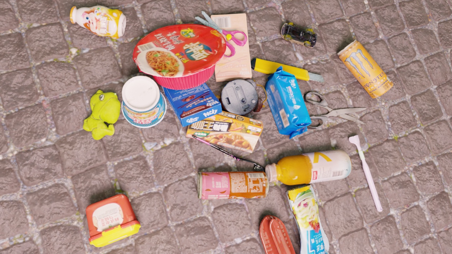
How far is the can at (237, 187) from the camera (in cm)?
69.1
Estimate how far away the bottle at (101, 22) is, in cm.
69.7
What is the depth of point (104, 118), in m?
0.663
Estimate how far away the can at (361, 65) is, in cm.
79.6
